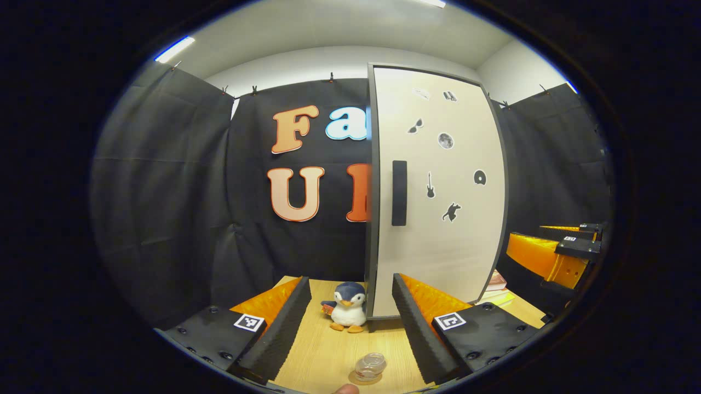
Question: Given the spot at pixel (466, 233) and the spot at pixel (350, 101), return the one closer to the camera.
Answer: the spot at pixel (466, 233)

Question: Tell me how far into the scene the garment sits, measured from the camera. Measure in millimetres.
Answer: The camera can't see the garment from here.

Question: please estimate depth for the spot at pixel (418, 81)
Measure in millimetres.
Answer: 341 millimetres

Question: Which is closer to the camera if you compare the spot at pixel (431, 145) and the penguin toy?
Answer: the spot at pixel (431, 145)

